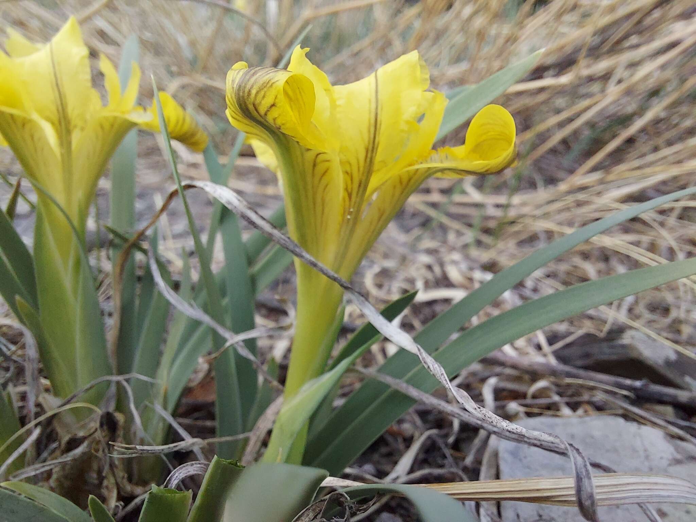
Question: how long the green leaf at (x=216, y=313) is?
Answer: 4.1 in

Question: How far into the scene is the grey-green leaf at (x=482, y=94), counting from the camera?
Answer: 5.3 in

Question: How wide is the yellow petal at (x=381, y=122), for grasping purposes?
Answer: 0.8 in

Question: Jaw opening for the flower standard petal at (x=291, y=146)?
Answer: 0.6 in

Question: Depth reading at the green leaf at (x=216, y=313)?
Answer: 5.1 in

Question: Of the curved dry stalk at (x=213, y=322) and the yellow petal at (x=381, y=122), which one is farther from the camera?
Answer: the curved dry stalk

